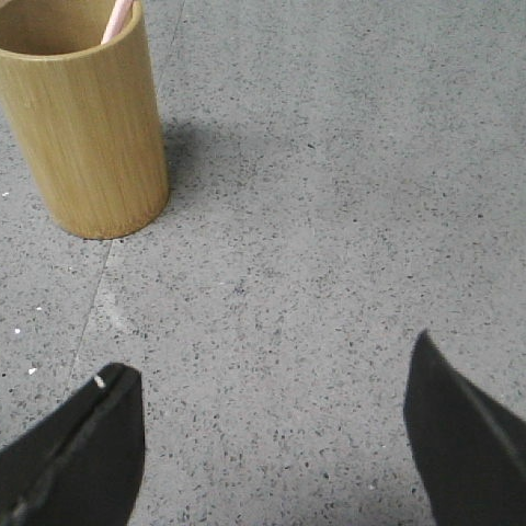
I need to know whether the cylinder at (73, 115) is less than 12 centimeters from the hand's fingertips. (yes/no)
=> No.
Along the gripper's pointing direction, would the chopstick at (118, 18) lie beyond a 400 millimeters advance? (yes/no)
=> No.
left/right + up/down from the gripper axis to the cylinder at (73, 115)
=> Left by 9.5 centimeters, then up by 4.0 centimeters.
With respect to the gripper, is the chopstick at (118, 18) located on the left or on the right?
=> Left.
